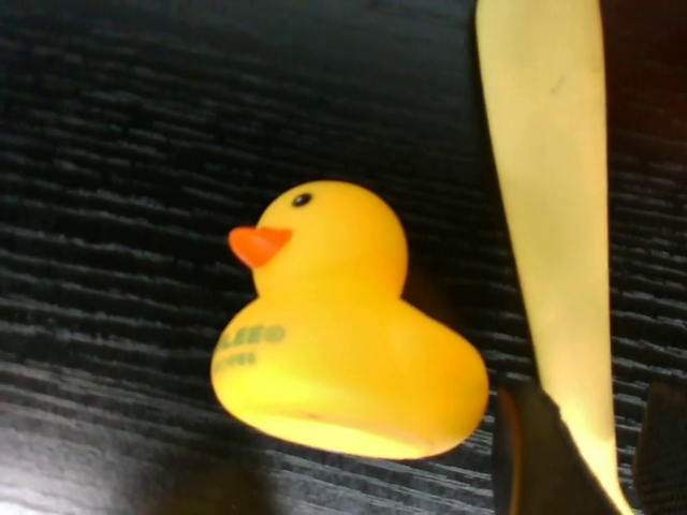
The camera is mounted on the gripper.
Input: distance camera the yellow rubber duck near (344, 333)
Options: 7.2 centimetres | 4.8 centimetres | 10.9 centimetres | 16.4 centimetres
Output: 10.9 centimetres
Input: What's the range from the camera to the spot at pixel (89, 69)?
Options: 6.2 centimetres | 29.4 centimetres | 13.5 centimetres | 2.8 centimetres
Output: 13.5 centimetres
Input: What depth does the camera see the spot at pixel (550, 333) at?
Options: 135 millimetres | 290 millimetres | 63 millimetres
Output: 135 millimetres
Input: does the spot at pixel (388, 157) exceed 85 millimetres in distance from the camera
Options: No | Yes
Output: Yes
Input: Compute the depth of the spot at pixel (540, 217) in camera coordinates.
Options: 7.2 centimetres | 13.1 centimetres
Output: 13.1 centimetres
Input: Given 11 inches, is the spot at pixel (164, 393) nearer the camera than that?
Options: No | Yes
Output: Yes
